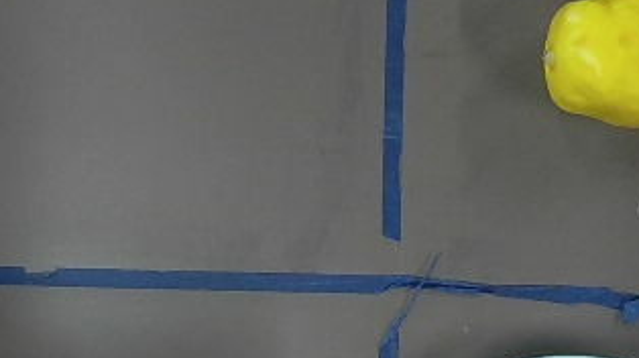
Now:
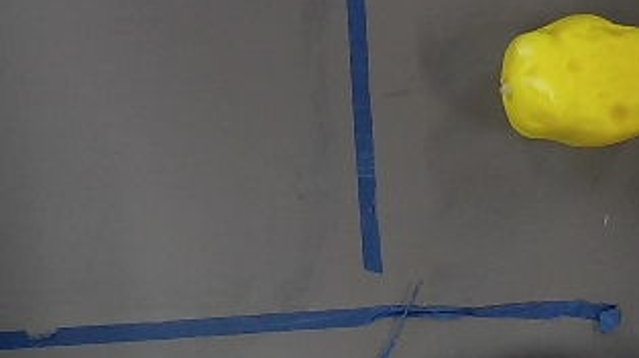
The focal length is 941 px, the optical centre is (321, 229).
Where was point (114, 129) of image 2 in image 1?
[133, 65]
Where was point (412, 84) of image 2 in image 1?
[449, 45]
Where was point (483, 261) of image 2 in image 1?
[507, 237]
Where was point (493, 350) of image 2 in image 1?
[508, 331]
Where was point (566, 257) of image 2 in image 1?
[594, 241]
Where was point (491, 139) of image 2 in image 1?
[527, 110]
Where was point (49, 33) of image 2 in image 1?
out of view
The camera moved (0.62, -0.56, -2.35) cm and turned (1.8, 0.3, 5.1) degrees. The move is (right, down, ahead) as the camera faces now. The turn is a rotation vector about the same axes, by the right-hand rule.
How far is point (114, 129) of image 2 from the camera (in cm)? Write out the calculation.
In image 1: (133, 65)
Lens distortion: small
Without the rotation = (133, 65) rotated by (-1.8, -0.3, -5.1) degrees = (116, 113)
Disparity in y = 113 - 129 = -16 px
Pixels from centre = 113 - 229 = -116 px
Depth = (focal length × move down - pixels from centre × move ahead) / disparity = (941 × (-0.56) - (-116) × (-2.35)) / (-16) = (-526.96 - 272.6) / (-16) = -799.56 / (-16) = 50.0 cm
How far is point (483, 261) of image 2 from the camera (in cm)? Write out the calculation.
In image 1: (507, 237)
Lens distortion: small
Without the rotation = (507, 237) rotated by (-1.8, -0.3, -5.1) degrees = (503, 250)
Disparity in x = 503 - 483 = 20 px
Pixels from centre = 503 - 321 = 182 px
Depth = (focal length × move right - pixels from centre × move ahead) / disparity = (941 × 0.62 - 182 × (-2.35)) / 20 = (583.42 - (-427.7)) / 20 = 1011.12 / 20 = 50.6 cm
